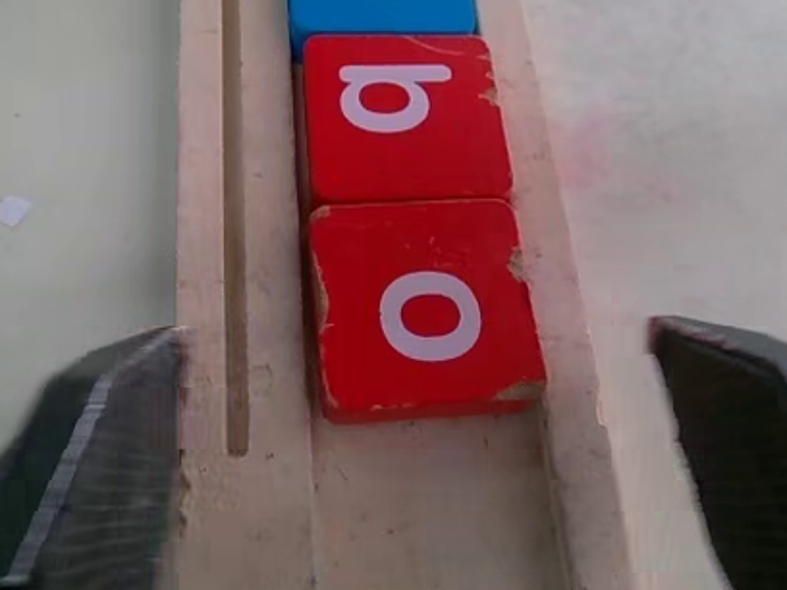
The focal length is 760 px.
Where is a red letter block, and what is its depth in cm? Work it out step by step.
Position in the image: (427, 328)
Endpoints: (420, 202), (434, 414)
Size in the image = √((434 − 420)² + (414 − 202)²) = 212 px
Physical size ≈ 3.1 cm
Distance = focal length × physical size ÷ size in the image = 760 × 3.1 ÷ 212 = 11.1 cm
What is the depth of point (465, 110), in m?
0.121
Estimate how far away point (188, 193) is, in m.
0.120
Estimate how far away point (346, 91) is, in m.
0.120
